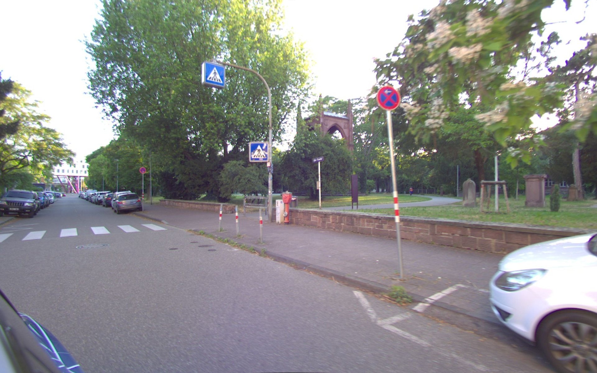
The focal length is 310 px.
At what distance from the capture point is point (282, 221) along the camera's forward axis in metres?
12.6

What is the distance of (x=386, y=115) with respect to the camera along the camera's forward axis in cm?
599

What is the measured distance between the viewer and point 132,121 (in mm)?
25127

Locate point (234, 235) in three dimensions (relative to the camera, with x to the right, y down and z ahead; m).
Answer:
(-1.92, 1.57, 10.10)

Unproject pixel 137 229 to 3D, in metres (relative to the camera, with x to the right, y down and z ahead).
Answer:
(-6.61, 1.79, 13.10)

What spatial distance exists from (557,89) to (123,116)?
87.9ft

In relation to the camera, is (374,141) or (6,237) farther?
(374,141)

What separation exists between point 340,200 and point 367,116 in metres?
24.6

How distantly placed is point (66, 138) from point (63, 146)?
15.1 ft

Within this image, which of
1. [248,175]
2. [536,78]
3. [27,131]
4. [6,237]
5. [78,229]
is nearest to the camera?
[536,78]

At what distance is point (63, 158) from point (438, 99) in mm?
43878

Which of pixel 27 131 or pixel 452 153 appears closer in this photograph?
pixel 452 153

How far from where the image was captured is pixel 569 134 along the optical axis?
77.2 feet

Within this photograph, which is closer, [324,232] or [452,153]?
[324,232]

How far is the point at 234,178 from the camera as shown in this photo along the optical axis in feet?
66.6

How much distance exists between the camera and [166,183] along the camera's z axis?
110 ft

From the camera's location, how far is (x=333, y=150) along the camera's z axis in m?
28.4

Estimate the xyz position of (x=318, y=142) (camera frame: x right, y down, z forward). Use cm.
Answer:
(219, -372, 2779)

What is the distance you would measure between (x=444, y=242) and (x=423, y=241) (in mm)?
544

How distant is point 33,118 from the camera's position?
36.3m

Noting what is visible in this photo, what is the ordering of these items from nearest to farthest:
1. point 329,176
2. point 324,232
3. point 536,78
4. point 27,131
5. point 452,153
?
point 536,78, point 324,232, point 452,153, point 329,176, point 27,131

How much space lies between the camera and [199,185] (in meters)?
24.2

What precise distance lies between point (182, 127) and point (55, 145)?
86.0 ft
